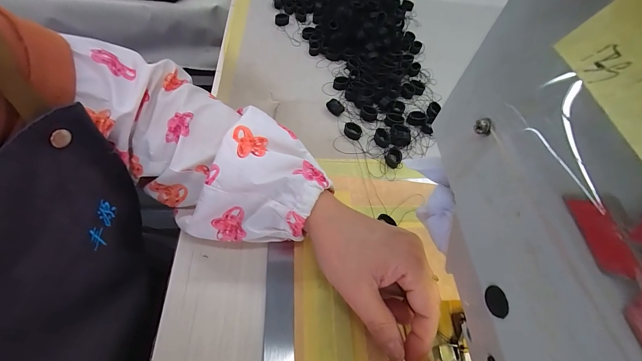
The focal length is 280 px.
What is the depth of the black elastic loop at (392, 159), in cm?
29.9
